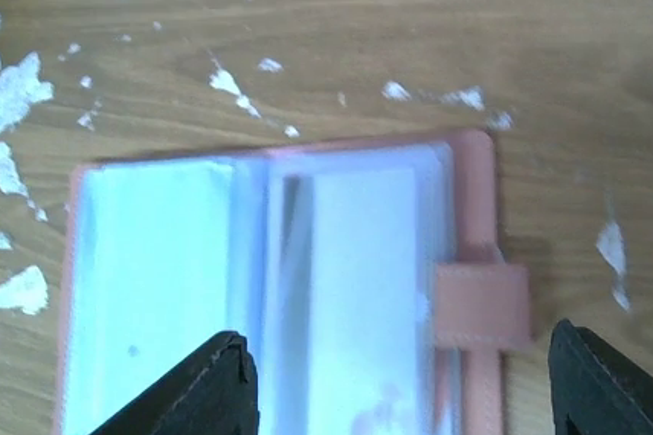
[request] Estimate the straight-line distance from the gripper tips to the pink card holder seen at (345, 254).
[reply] approx 0.080m
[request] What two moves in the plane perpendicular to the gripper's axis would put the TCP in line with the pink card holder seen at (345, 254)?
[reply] 0.017m left, 0.030m down
